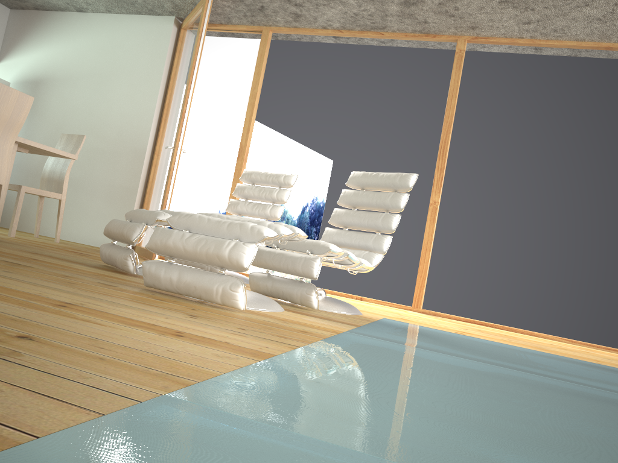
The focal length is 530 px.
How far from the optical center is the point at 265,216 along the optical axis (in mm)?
4485

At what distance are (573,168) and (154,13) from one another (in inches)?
167

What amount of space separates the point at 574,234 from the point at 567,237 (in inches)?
2.5

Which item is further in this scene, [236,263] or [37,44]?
[37,44]

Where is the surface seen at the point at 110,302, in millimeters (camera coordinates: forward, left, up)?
(1908, 709, -310)

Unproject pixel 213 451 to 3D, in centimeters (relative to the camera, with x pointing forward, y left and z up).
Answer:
(74, 13, -33)

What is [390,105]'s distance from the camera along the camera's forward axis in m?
4.84

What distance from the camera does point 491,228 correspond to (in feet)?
14.6

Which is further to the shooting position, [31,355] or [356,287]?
[356,287]

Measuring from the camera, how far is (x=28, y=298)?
66.2 inches

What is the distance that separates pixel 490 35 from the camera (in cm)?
460

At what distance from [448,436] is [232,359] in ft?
1.85

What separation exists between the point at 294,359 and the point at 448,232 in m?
3.30

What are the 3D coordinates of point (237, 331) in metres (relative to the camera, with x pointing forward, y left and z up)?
(1.80, 0.24, -0.39)

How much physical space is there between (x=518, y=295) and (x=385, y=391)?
11.1 ft

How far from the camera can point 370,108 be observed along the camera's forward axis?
4892 mm

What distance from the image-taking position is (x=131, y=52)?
5.56 metres

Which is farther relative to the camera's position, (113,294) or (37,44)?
(37,44)

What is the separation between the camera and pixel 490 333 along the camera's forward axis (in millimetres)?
3752

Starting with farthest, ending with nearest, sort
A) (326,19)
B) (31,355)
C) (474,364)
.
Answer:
(326,19)
(474,364)
(31,355)

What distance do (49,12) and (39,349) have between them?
5943 mm

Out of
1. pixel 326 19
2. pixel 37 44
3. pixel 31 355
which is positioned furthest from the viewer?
pixel 37 44

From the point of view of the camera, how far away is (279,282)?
3.09 metres
